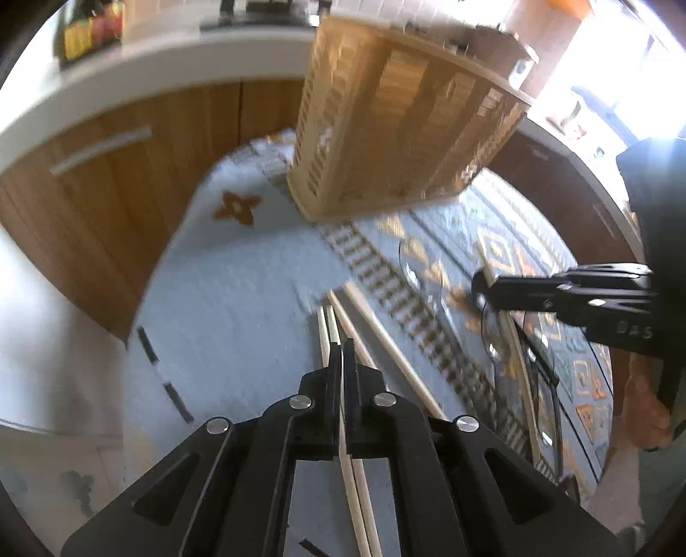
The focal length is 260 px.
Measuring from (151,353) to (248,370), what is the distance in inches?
2.49

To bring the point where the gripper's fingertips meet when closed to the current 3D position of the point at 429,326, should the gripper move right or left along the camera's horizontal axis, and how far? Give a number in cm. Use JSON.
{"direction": "right", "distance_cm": 6.3}

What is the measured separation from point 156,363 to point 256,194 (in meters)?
0.148

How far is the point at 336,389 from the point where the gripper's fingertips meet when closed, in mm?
41

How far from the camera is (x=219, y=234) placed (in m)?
0.173

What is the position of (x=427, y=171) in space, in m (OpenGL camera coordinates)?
(0.066, 0.090, -0.188)

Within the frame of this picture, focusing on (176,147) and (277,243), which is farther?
(176,147)

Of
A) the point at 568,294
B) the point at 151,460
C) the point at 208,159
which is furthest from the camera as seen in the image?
the point at 208,159

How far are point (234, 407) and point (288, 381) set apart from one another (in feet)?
0.117

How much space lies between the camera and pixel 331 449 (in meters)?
0.066

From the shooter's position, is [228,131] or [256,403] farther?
[228,131]

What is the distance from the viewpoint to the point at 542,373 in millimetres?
188

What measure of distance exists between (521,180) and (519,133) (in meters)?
0.283

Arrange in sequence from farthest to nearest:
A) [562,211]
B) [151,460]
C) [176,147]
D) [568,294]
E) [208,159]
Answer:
[562,211] > [208,159] > [176,147] > [568,294] > [151,460]

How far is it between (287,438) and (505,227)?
0.323m

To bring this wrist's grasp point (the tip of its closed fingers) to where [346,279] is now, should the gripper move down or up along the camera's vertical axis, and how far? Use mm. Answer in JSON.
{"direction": "up", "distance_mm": 39}

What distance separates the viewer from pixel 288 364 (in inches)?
5.80

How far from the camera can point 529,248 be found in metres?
0.276

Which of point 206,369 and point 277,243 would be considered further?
point 277,243

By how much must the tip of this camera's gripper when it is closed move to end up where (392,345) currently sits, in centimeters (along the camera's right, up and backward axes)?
(3.2, -0.4, -3.5)

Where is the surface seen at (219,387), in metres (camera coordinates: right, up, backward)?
(-0.070, -0.058, -0.130)

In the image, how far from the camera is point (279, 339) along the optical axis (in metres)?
0.153

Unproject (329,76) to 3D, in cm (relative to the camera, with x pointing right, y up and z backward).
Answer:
(-0.8, 11.4, -11.0)

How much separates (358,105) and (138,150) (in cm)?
26.2

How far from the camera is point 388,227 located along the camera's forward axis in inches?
8.51

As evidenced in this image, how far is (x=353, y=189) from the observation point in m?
0.177

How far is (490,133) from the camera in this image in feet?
0.546
